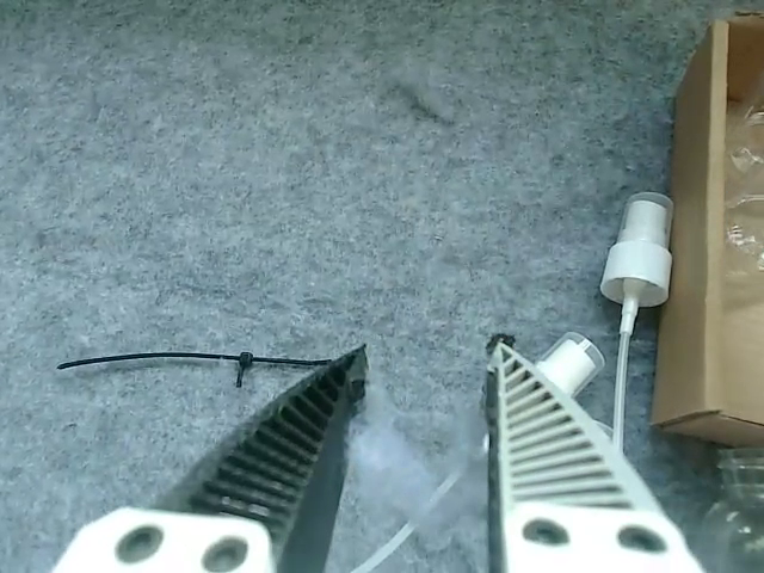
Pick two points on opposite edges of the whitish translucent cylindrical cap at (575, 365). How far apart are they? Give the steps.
Actual size ≈ 1.7 cm
Edges: (553, 345), (590, 379)
Apparent size = √((590 - 553)² + (379 - 345)²) = 50 px
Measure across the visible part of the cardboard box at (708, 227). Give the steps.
Actual size ≈ 15.4 cm
Edges: (708, 30), (708, 438)
Apparent size = 438 - 30 = 408 px
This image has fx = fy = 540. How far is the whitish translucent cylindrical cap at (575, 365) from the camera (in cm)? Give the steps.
Distance from the camera = focal length · actual size / apparent size = 540 · 1.7 / 50 = 18.4 cm
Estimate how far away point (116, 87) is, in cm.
27.1
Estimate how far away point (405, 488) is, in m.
0.194
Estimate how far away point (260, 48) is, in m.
0.272
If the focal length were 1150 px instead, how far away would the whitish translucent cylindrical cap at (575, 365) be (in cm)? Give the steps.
Distance from the camera = focal length · actual size / apparent size = 1150 · 1.7 / 50 = 39.1 cm
